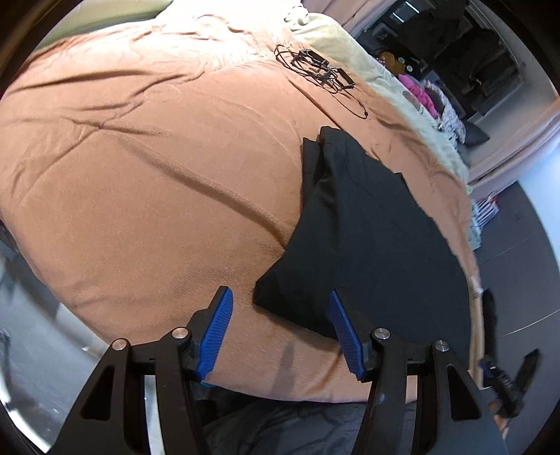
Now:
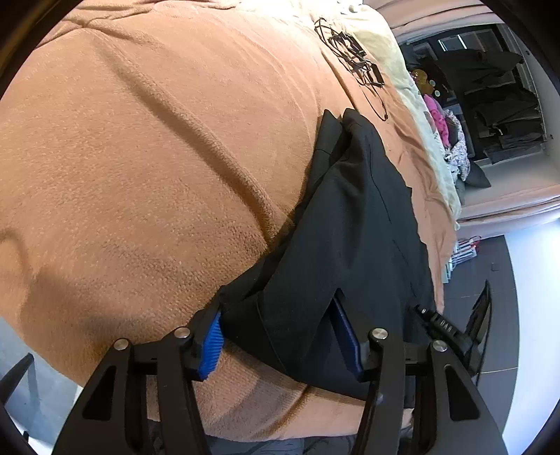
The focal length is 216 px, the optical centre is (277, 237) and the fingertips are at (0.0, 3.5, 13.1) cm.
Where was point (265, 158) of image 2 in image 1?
[270, 193]
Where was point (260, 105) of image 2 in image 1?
[255, 155]
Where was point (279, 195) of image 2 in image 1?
[286, 215]
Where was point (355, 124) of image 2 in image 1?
[325, 144]
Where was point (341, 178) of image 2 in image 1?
[321, 193]
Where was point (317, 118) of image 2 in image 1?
[300, 146]
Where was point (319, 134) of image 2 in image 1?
[303, 160]
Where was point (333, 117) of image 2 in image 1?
[311, 141]
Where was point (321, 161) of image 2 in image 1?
[308, 182]
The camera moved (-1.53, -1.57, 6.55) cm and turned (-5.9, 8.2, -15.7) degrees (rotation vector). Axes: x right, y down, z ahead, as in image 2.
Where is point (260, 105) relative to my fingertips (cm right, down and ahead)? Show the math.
In image 1: (255, 155)
Lens distortion: too large to triangulate
Depth by eye: about 15.2 cm
Right of the camera: about -1.3 cm
Down from the camera: about -10.7 cm
From the fingertips = (right, down, depth) - fingertips = (-1.3, -10.7, 15.2) - (0.0, 3.5, 13.1) = (-1.3, -14.2, 2.1) cm
Would the fingertips close on that exact spot? no
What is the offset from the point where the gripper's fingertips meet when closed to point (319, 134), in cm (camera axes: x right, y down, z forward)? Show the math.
In image 1: (303, 160)
Lens distortion: small
Without the rotation = (303, 160) rotated by (5.9, -8.2, 15.7) degrees = (296, 142)
Shift in x = 296 - 319 = -23 px
Pixels from centre = 296 - 277 = 19 px
Depth = (focal length * move right - pixels from centre * move ahead) / shift = (216 * (-1.53) - 19 * 6.55) / (-23) = (-330.48 - 124.45) / (-23) = -454.93 / (-23) = 19.8 cm
Right of the camera: about 4.3 cm
Down from the camera: about -10.4 cm
From the fingertips = (right, down, depth) - fingertips = (4.3, -10.4, 19.8) - (0.0, 3.5, 13.1) = (4.3, -13.9, 6.7) cm
Would the fingertips close on that exact spot? no
